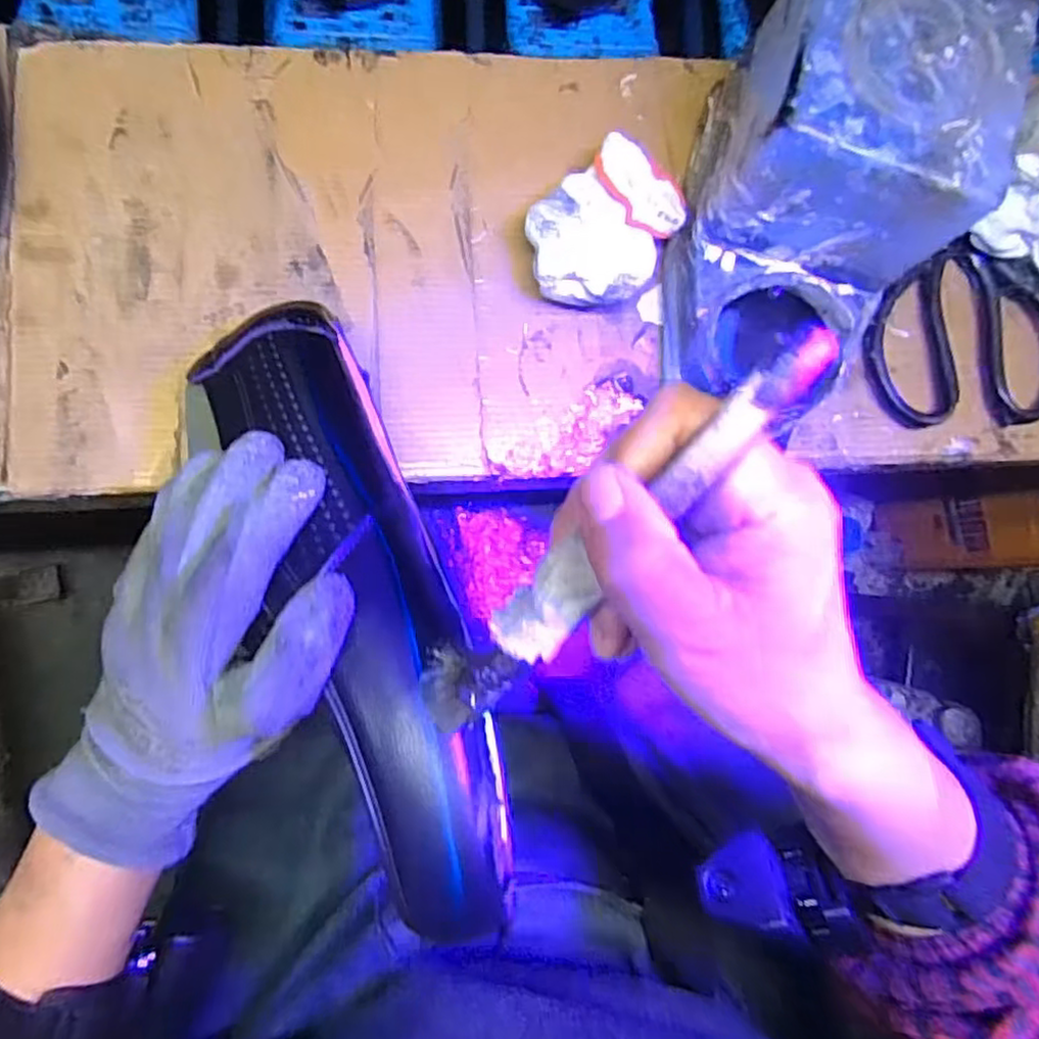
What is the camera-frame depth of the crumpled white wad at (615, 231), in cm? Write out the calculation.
Opposite edges: (540, 296), (669, 177)
Physical size across the line of sight ≈ 9.1 cm
Size in the image = √((669 − 540)² + (296 − 177)²) = 176 px
Focal length ≈ 690 px
Depth = focal length × physical size / size in the image = 690 × 9.1 / 176 = 35.7 cm
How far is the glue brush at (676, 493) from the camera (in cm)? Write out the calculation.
Opposite edges: (431, 712), (837, 335)
Physical size across the line of sight ≈ 15.0 cm
Size in the image = √((837 − 431)² + (712 − 335)²) = 554 px
Depth = focal length × physical size / size in the image = 690 × 15.0 / 554 = 18.7 cm
